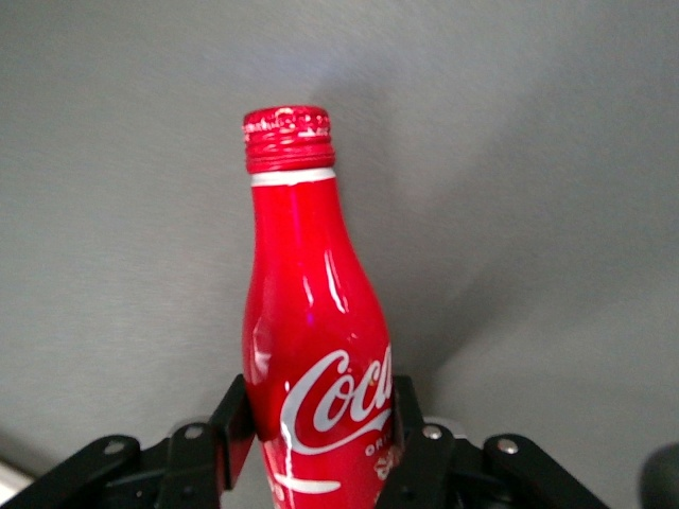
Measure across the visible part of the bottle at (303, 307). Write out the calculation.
Actual size ~ 3.9 cm
Edges: (245, 311), (379, 304)
Size in the image = sqrt((379 - 245)**2 + (311 - 304)**2) = 134 px
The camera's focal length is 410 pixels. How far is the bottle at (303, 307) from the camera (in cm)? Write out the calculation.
Distance = focal length * actual size / size in the image = 410 * 3.9 / 134 = 11.9 cm
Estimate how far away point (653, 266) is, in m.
0.16
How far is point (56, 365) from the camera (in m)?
0.18
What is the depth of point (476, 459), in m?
0.10
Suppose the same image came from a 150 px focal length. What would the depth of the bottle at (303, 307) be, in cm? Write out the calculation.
Distance = focal length * actual size / size in the image = 150 * 3.9 / 134 = 4.4 cm
